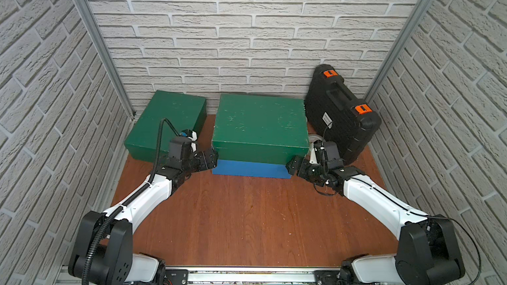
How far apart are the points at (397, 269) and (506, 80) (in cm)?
54.1
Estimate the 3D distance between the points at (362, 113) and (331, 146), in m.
0.27
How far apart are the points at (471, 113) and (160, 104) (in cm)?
110.6
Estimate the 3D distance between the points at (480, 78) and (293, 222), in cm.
69.5
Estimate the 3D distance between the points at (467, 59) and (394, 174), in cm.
49.7
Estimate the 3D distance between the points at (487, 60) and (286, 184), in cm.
69.9
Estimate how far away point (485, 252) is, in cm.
64.1
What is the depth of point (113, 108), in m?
1.10
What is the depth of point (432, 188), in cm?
80.8
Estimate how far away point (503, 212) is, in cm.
59.7
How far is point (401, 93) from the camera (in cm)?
96.2
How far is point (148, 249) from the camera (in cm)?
82.4
